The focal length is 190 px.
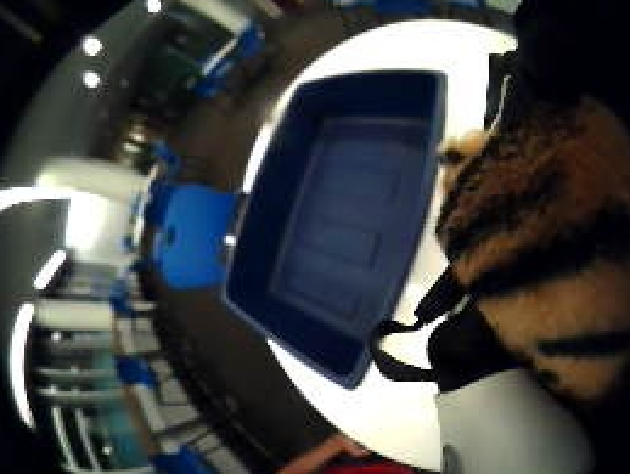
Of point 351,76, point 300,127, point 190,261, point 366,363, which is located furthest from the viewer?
point 190,261

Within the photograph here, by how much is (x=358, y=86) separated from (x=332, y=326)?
39.3 cm

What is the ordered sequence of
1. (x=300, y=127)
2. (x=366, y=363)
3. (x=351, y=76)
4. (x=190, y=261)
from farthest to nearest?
(x=190, y=261) > (x=300, y=127) > (x=351, y=76) > (x=366, y=363)

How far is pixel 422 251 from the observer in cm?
24.3

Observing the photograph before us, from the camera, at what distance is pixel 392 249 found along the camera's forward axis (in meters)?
0.26

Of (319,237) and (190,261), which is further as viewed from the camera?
(190,261)

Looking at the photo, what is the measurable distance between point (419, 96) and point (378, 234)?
0.749ft

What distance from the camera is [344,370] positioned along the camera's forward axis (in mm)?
171

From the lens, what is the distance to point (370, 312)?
0.25m

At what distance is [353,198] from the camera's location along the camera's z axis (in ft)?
1.00

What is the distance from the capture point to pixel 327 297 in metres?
0.29

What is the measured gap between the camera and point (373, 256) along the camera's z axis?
0.27 meters

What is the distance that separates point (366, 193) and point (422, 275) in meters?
0.15

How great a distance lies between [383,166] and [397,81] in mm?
139

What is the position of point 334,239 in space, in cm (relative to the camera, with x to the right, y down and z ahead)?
(3.2, 0.4, 30.6)

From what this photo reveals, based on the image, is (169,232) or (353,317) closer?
(353,317)

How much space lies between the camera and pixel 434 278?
9.05 inches

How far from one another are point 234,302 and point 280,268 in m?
0.11

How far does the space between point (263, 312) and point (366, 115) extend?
39.0 cm

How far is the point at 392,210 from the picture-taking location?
268 millimetres

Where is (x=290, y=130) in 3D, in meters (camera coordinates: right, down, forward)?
(-0.043, -0.201, 0.322)

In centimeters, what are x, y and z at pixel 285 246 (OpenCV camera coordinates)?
(-5.4, 1.8, 34.9)

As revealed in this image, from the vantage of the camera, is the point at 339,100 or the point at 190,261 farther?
the point at 190,261
